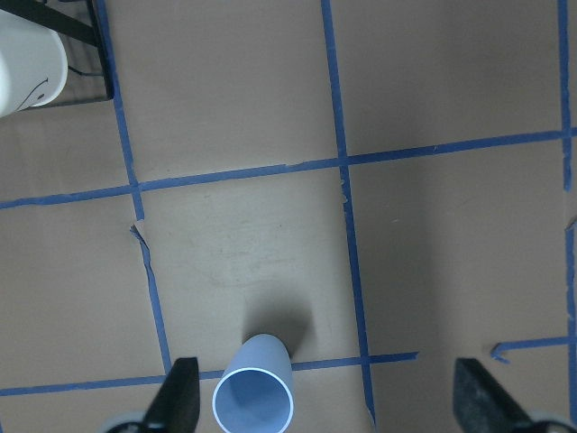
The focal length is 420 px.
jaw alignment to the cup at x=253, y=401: Left 5.5 cm, down 17.6 cm
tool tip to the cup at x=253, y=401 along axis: 27.8 cm
